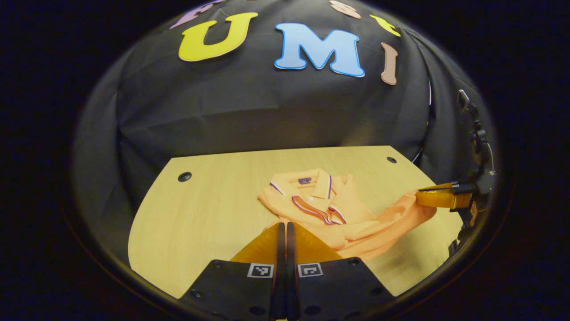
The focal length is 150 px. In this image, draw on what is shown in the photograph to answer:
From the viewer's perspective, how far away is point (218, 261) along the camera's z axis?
0.062 metres

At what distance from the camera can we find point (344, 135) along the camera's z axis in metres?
0.643

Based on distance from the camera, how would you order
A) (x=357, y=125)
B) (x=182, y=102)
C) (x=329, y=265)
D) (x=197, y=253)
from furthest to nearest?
(x=357, y=125), (x=182, y=102), (x=197, y=253), (x=329, y=265)

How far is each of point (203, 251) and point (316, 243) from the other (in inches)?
10.85

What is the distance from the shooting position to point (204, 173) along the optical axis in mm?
461

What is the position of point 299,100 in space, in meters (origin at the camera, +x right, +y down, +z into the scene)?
(0.057, -0.286, 0.521)

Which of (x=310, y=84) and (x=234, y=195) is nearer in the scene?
(x=234, y=195)

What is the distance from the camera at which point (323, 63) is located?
436 mm

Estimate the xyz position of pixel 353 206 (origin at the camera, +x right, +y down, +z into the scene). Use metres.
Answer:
(0.174, 0.123, 0.316)

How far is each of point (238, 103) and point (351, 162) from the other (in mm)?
531

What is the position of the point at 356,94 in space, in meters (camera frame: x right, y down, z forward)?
(0.334, -0.360, 0.529)

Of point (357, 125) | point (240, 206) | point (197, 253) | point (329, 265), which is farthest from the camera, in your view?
point (357, 125)

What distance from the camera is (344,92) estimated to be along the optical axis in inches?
20.38

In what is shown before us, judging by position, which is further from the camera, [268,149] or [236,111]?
[268,149]

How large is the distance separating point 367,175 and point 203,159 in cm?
66.6

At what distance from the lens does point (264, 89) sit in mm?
479

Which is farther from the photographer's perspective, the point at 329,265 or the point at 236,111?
the point at 236,111

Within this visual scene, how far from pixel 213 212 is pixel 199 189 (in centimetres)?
12.5

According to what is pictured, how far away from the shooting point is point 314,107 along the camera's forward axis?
0.546 metres

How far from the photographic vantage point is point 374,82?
1.618ft

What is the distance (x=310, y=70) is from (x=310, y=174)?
0.466 meters

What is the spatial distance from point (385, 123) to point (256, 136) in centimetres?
70.2

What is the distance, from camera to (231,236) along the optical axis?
26.3 cm
